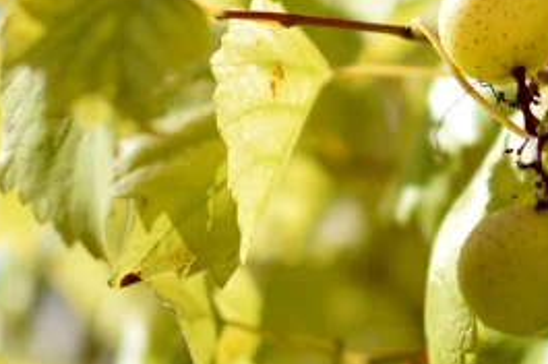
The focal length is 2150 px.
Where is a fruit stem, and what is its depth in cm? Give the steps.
Position in the image: (315, 21)
Opposite edges: (209, 11), (418, 34)
Size in the image = √((418 − 209)² + (34 − 11)²) = 210 px
Real size ≈ 3.7 cm
Distance from the camera = focal length × real size / size in the image = 2150 × 3.7 / 210 = 37.9 cm
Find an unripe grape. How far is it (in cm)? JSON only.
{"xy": [524, 271], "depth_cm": 35.9}
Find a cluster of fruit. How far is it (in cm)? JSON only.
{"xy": [524, 42], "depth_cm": 36.6}
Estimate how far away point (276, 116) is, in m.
0.392
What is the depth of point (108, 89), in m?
0.405
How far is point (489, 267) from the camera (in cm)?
36.0
